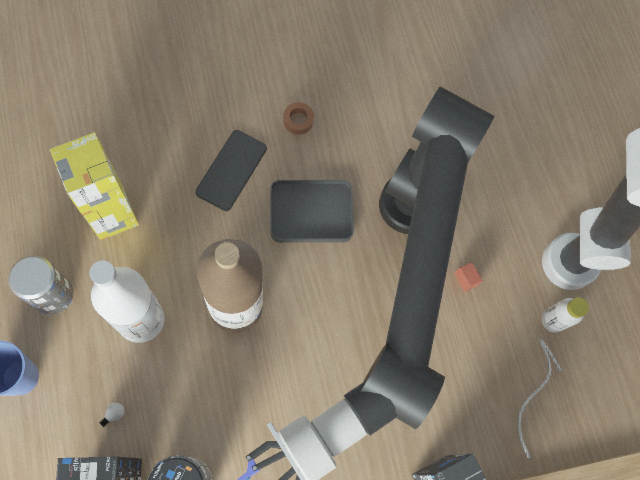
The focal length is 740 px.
distance from camera to the bottle at 564,314	1.2 meters
distance from camera to the spot at pixel 413,185	1.1 meters
distance from camera to the bulb at 112,414	1.1 meters
distance from camera to the spot at pixel 548,366	1.2 meters
distance from camera to the spot at pixel 28,387	1.1 meters
distance from camera to the spot at pixel 545,38	1.4 meters
